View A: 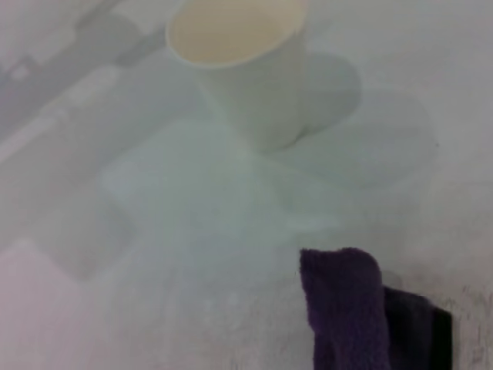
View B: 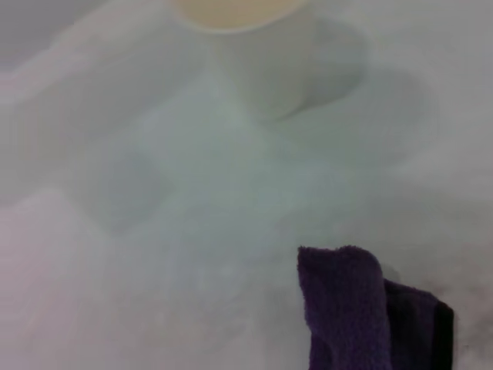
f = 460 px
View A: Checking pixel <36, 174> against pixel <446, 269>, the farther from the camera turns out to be pixel <36, 174>.
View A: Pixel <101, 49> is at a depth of 40.8 centimetres.
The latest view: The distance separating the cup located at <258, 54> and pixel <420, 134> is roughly 10.6 centimetres.
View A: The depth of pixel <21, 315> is 28.5 centimetres.
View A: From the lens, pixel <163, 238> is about 28.8 centimetres away.
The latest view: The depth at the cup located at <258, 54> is 22.9 centimetres.
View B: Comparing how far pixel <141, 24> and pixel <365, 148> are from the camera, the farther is pixel <141, 24>.
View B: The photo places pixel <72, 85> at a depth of 34.8 centimetres.
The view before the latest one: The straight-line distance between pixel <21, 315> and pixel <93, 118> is 15.3 centimetres.
